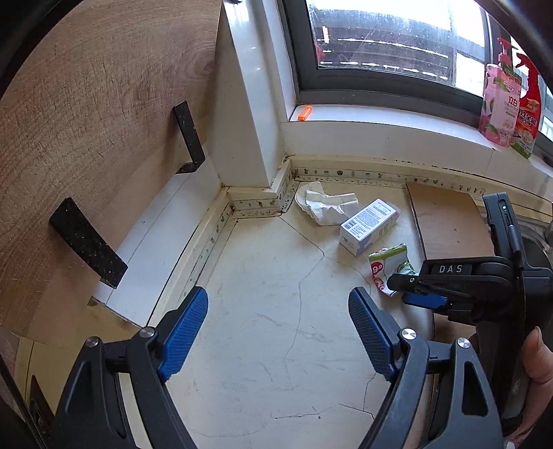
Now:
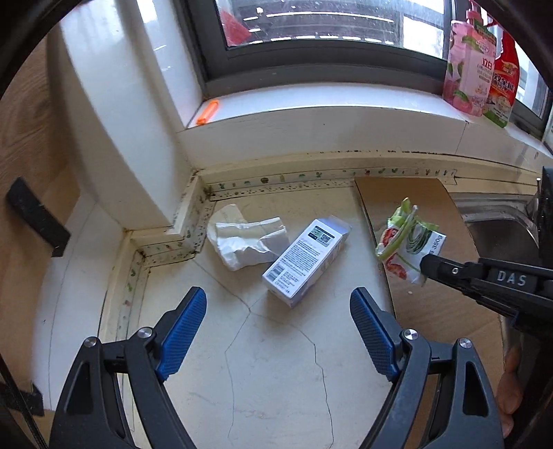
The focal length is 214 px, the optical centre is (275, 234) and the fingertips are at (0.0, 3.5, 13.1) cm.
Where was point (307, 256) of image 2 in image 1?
[372, 218]
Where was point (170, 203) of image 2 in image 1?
[270, 171]
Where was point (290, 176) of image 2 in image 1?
[359, 173]
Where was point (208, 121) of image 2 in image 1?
[306, 119]
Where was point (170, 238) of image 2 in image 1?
[266, 196]
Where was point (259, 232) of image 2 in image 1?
[338, 202]
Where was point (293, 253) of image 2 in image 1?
[362, 215]
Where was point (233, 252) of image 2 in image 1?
[320, 208]
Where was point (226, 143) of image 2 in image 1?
[316, 138]
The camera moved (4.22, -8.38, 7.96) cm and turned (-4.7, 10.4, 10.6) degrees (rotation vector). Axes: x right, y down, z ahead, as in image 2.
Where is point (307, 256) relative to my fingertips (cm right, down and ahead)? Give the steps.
Match in image 1: (372, 218)
Lens distortion: small
Corrected for the turn = (372, 218) rotated by (4.7, -10.4, -10.6) degrees = (324, 188)
Parallax in y = 188 - 256 = -68 px
Pixels from centre = 188 - 234 = -46 px
Depth = (focal length * move down - pixels from centre * move ahead) / parallax = (214 * (-8.38) - (-46) * 7.96) / (-68) = (-1793.32 - (-366.16)) / (-68) = -1427.16 / (-68) = 21.0 cm
Right of the camera = (x - centre x) * depth / focal length = (307 - 275) * 21.0 / 214 = 3.1 cm
Down from the camera = (y - centre y) * depth / focal length = (256 - 234) * 21.0 / 214 = 2.2 cm
Offset = (right, down, depth) - fingertips = (3.1, 2.2, 21.0) - (0.0, 3.5, 13.1) = (3.1, -1.3, 7.9) cm
Between the fingers? no
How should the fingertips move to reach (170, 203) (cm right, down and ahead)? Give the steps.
Match in image 1: (270, 171)
Lens distortion: small
Corrected for the turn = (270, 171) rotated by (4.7, -10.4, -10.6) degrees = (216, 155)
Parallax in y = 155 - 203 = -48 px
Pixels from centre = 155 - 234 = -79 px
Depth = (focal length * move down - pixels from centre * move ahead) / parallax = (214 * (-8.38) - (-79) * 7.96) / (-48) = (-1793.32 - (-628.84)) / (-48) = -1164.48 / (-48) = 24.3 cm
Right of the camera ≈ -13.2 cm
Down from the camera ≈ -3.8 cm
Offset = (right, down, depth) - fingertips = (-13.2, -3.8, 24.3) - (0.0, 3.5, 13.1) = (-13.2, -7.3, 11.2) cm
Between the fingers? no
